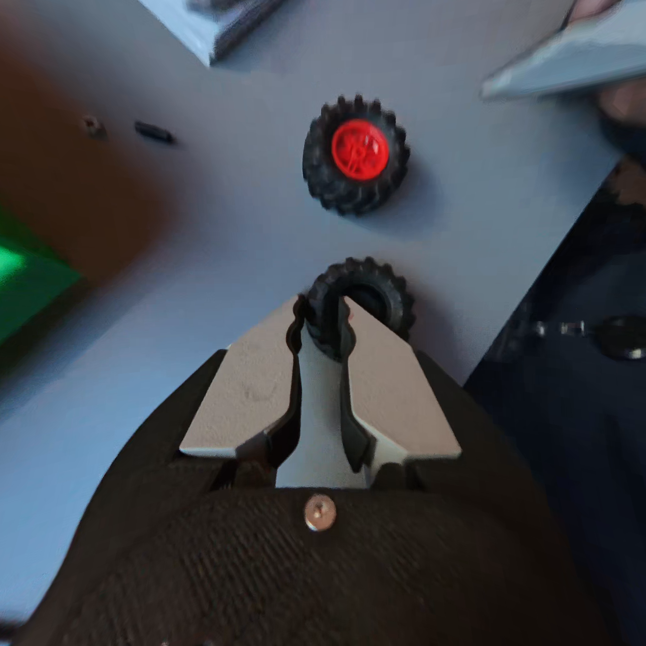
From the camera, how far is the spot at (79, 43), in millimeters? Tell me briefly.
About 139mm from the camera.
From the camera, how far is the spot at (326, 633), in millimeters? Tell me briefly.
About 38mm from the camera.
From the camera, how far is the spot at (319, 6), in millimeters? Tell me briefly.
About 164mm from the camera.
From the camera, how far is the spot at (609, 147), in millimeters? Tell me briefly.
About 204mm from the camera.
